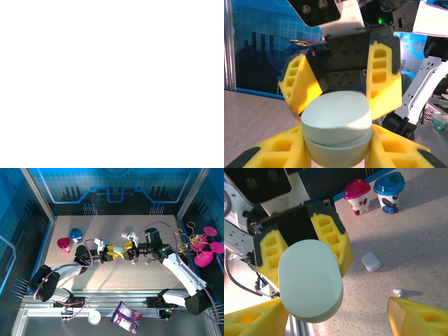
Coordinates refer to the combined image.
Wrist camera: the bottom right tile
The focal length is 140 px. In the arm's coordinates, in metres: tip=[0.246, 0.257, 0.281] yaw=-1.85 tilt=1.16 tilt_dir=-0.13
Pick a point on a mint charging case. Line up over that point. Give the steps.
Mint charging case: pixel (309, 280)
Where the gripper would land: (338, 304)
Error right in the image ≈ -0.012 m
Error up in the image ≈ 0.010 m
Image right, in the arm's axes = (cos(yaw), sin(yaw)) = (cos(-1.85), sin(-1.85)) = (-0.276, -0.961)
Image up, in the arm's axes = (-sin(yaw), cos(yaw)) = (0.961, -0.276)
Move = error right × image right + error up × image up = -0.012 × (-0.276, -0.961) + 0.010 × (0.961, -0.276) = (0.013, 0.009) m
Goal = tip + move = (0.246, 0.257) + (0.013, 0.009) = (0.259, 0.266) m
Distance to move = √(0.013² + 0.009²) = 0.016 m
Lined up before the move (within 0.02 m)? 0.016 < 0.02, so yes
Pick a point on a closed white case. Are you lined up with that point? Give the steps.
Closed white case: pixel (371, 261)
Where the gripper would land: (338, 304)
Error right in the image ≈ 0.018 m
Error up in the image ≈ 0.195 m
Image right, in the arm's axes = (cos(yaw), sin(yaw)) = (cos(-1.85), sin(-1.85)) = (-0.276, -0.961)
Image up, in the arm's axes = (-sin(yaw), cos(yaw)) = (0.961, -0.276)
Move = error right × image right + error up × image up = 0.018 × (-0.276, -0.961) + 0.195 × (0.961, -0.276) = (0.182, -0.071) m
Goal = tip + move = (0.246, 0.257) + (0.182, -0.071) = (0.428, 0.186) m
Distance to move = √(0.182² + (-0.071)²) = 0.195 m
Lined up (within 0.02 m)? 0.195 ≥ 0.02, so no
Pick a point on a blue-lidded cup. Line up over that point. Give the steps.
Blue-lidded cup: pixel (389, 192)
Where the gripper would land: (338, 304)
Error right in the image ≈ 0.116 m
Error up in the image ≈ 0.383 m
Image right, in the arm's axes = (cos(yaw), sin(yaw)) = (cos(-1.85), sin(-1.85)) = (-0.276, -0.961)
Image up, in the arm's axes = (-sin(yaw), cos(yaw)) = (0.961, -0.276)
Move = error right × image right + error up × image up = 0.116 × (-0.276, -0.961) + 0.383 × (0.961, -0.276) = (0.336, -0.217) m
Goal = tip + move = (0.246, 0.257) + (0.336, -0.217) = (0.582, 0.040) m
Distance to move = √(0.336² + (-0.217)²) = 0.400 m
Lined up before the move (within 0.02 m)? 0.400 ≥ 0.02, so no
